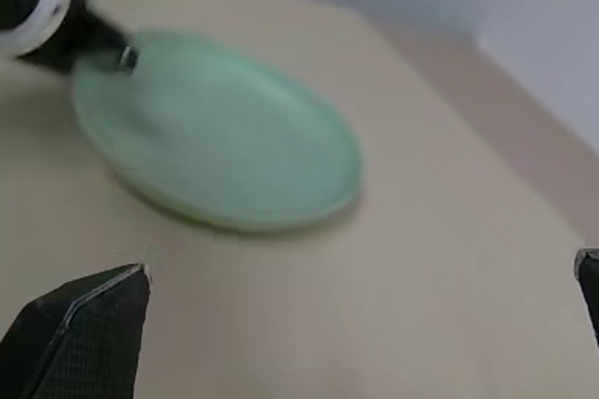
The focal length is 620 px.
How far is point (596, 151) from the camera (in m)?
0.719
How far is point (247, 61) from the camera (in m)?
0.514
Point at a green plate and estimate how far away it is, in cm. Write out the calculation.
Location: (210, 132)
Edge pixels: (77, 71), (350, 200)
Apparent size = sqrt((350 - 77)^2 + (200 - 71)^2) = 302 px
Physical size ≈ 19.4 cm
Depth = focal length * physical size / apparent size = 620 * 19.4 / 302 = 39.8 cm
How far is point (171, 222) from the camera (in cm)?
34.1
